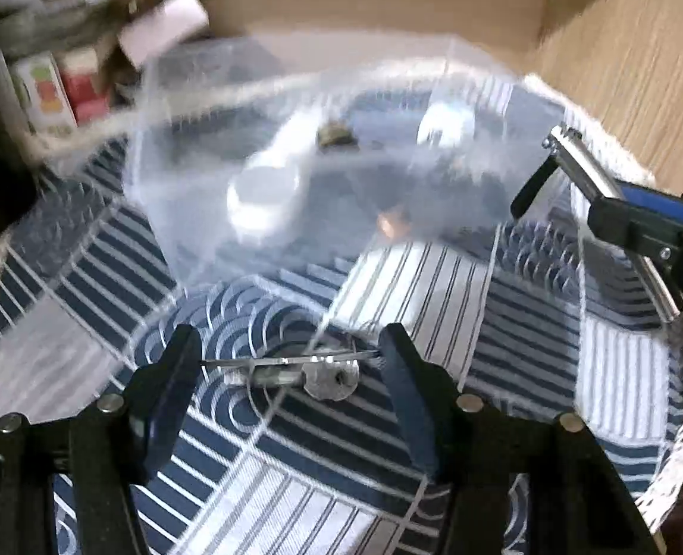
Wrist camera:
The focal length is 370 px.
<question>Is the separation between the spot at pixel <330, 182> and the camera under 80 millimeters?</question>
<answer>No.</answer>
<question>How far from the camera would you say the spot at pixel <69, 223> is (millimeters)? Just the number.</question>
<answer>183</answer>
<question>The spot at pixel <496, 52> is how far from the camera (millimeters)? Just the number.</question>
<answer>387</answer>
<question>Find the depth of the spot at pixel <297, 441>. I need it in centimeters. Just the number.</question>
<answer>14.3</answer>
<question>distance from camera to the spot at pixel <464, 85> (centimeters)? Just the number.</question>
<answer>27.3</answer>
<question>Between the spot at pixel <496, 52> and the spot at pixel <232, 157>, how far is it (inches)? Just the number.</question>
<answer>15.2</answer>
